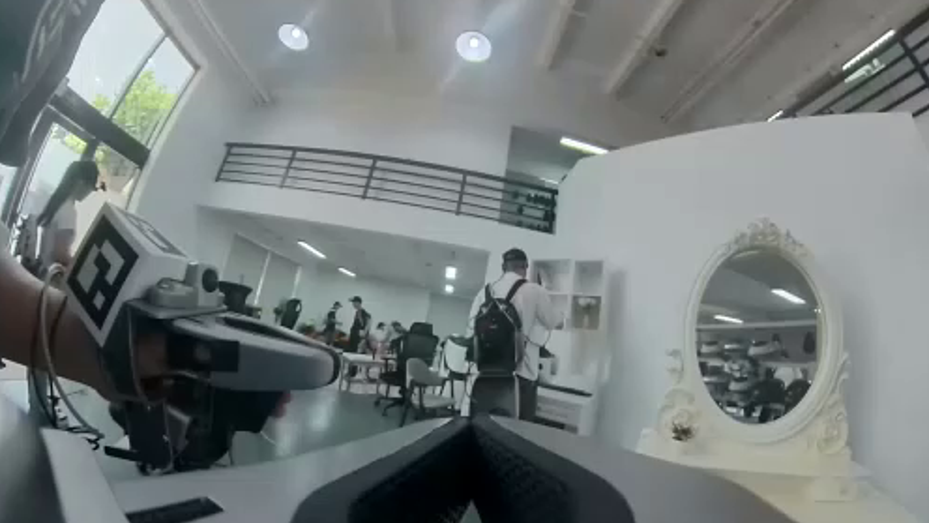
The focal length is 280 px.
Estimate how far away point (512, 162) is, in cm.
494.1
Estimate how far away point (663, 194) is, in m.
1.95
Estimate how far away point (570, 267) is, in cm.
240.8
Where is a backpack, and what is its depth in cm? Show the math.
Location: (495, 351)
Edge pixels: (496, 374), (498, 299)
Span in pixels = sqrt((498 - 496)**2 + (374 - 299)**2) = 75 px
Real span ~ 46.1 cm
Distance = focal length * real span / span in pixels = 280 * 46.1 / 75 = 172.1 cm
